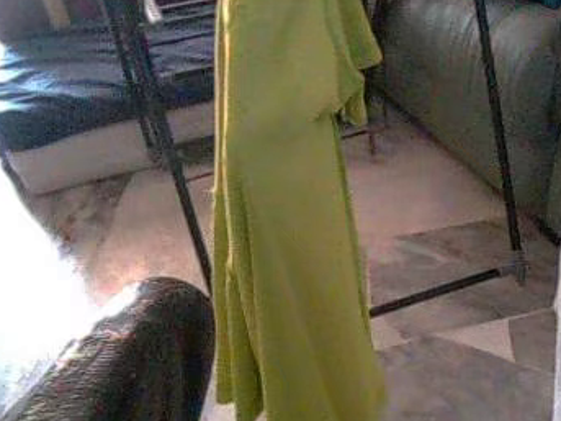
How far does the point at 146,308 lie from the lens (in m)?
0.085

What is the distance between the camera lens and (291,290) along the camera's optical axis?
0.512 m

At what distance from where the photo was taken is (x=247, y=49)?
1.489 ft

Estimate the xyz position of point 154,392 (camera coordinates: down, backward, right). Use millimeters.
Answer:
(20, -76, -14)

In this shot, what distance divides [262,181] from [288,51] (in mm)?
91

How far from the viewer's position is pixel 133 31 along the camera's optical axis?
102.1 centimetres

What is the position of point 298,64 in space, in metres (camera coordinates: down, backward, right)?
(-0.102, -0.486, 0.014)

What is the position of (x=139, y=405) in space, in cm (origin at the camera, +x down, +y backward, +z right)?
(2.1, -7.1, -1.5)

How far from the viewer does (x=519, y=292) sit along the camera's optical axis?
1162mm

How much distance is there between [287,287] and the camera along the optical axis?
1.665ft

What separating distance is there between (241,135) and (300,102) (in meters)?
0.054

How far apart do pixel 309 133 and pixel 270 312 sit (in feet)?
0.447

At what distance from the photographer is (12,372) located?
119.6 cm

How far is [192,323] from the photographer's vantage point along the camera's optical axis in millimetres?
91

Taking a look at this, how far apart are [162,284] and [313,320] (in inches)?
17.98

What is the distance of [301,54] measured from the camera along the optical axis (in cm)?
48.8

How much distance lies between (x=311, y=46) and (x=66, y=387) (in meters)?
0.453
